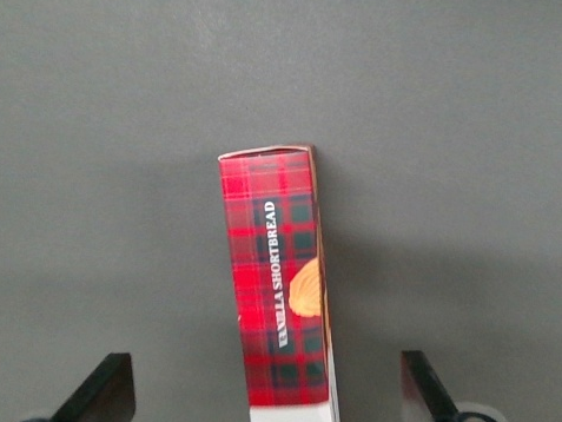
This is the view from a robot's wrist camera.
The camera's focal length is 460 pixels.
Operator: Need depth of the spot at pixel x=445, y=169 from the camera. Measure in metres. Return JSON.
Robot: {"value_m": 0.296}
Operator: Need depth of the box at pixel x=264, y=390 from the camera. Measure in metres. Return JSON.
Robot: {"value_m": 0.221}
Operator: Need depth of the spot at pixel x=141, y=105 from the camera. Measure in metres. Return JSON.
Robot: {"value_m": 0.303}
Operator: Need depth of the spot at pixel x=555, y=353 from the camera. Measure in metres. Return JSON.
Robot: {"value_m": 0.310}
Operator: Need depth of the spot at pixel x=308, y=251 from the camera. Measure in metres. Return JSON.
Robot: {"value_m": 0.212}
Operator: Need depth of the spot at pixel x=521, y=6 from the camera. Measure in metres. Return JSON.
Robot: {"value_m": 0.278}
